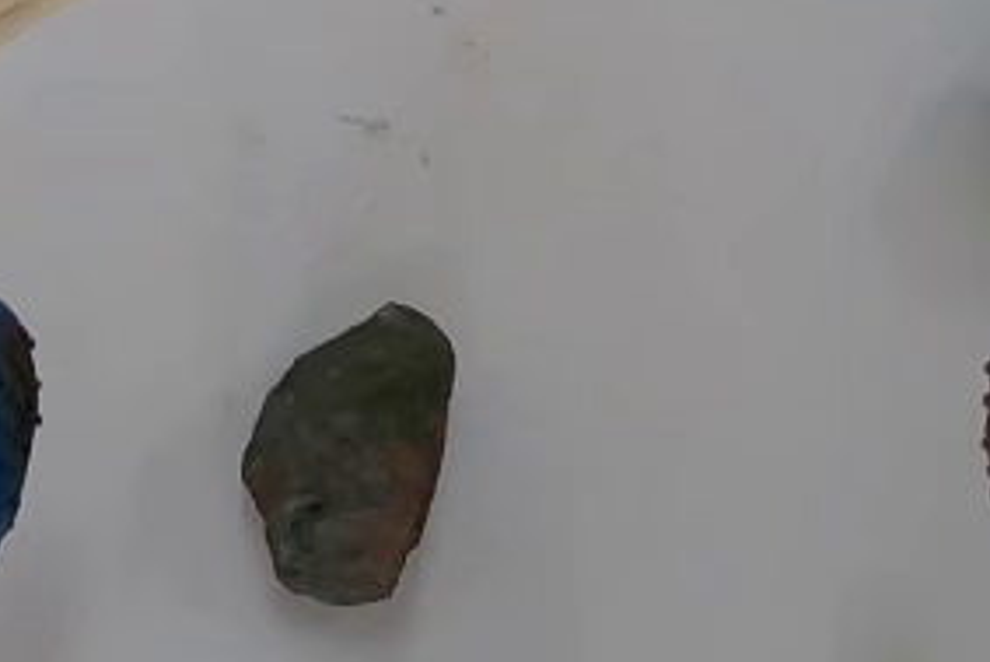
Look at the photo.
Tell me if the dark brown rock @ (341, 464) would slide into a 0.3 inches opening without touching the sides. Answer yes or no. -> no
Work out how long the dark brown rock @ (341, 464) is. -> approx. 1.2 inches
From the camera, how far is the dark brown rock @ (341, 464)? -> approx. 5.1 inches
